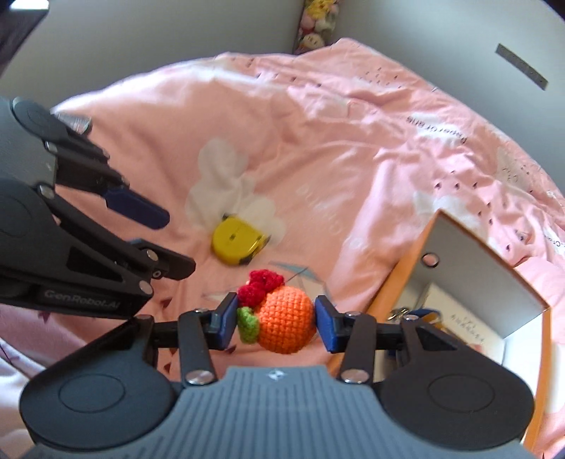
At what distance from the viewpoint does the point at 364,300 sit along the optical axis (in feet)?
0.943

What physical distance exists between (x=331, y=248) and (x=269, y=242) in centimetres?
7.4

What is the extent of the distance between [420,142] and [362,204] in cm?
34.9

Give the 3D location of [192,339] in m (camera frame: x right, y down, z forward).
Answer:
(-0.027, 0.032, 0.075)

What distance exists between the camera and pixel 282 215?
0.328 meters

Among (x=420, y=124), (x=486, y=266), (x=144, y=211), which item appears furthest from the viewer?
(x=420, y=124)

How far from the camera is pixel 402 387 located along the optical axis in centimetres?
4.8

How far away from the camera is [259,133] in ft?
1.123

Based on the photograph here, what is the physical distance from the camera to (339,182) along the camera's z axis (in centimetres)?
36.9

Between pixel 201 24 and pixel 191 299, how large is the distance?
1510 mm

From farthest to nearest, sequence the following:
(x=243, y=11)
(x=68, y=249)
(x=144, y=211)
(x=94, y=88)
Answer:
1. (x=243, y=11)
2. (x=94, y=88)
3. (x=144, y=211)
4. (x=68, y=249)

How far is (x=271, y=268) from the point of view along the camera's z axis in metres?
0.290

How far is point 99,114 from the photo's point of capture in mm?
207

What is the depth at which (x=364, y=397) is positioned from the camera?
0.046m

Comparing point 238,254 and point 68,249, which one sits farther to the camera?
point 238,254

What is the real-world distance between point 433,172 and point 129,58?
1351mm

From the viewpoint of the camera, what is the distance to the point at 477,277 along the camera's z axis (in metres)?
0.255

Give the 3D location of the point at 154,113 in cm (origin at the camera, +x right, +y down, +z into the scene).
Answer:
(-13.7, -13.5, 24.2)

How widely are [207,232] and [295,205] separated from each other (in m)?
0.116

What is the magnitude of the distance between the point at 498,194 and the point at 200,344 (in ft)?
2.212

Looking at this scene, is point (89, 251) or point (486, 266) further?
point (486, 266)

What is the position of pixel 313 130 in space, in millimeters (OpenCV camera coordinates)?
(55, -174, 403)

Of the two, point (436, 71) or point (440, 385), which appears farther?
point (436, 71)
